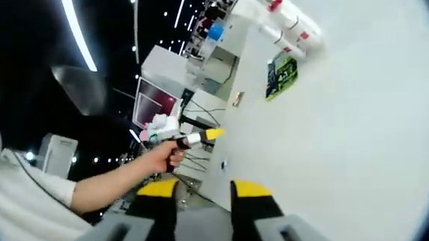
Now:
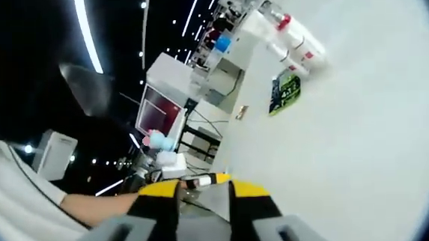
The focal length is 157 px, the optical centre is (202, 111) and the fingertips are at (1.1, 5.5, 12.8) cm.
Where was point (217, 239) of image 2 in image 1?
[220, 231]
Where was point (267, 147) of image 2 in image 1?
[266, 133]
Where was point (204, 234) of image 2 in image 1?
[206, 225]
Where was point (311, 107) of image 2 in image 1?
[308, 90]
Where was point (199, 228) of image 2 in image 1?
[201, 220]
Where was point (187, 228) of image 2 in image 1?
[189, 221]
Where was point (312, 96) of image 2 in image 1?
[309, 79]
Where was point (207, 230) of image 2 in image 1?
[209, 222]
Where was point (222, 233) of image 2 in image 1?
[224, 224]
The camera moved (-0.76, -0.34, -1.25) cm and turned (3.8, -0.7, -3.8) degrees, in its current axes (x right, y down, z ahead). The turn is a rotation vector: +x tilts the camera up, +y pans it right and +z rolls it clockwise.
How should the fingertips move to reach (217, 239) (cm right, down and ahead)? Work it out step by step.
In image 1: (220, 231)
Lens distortion: too large to triangulate
Depth ≈ 24.6 cm
Right of the camera ≈ 3.1 cm
Down from the camera ≈ 26.9 cm
From the fingertips = (right, down, depth) - fingertips = (3.1, 26.9, 24.6) - (1.1, 5.5, 12.8) = (2.0, 21.4, 11.8) cm
Between the fingers? no
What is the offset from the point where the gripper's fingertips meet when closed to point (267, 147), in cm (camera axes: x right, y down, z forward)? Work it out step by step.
In image 1: (266, 133)
Lens distortion: small
Corrected for the turn = (266, 133) rotated by (-3.8, 0.7, 3.8) degrees = (267, 148)
Shift in y = 148 - 147 = 1 px, too small to triangulate
Depth ≈ 33.2 cm
Right of the camera ≈ 14.9 cm
Down from the camera ≈ 8.1 cm
From the fingertips = (right, down, depth) - fingertips = (14.9, 8.1, 33.2) - (1.1, 5.5, 12.8) = (13.8, 2.6, 20.4) cm
Between the fingers? no
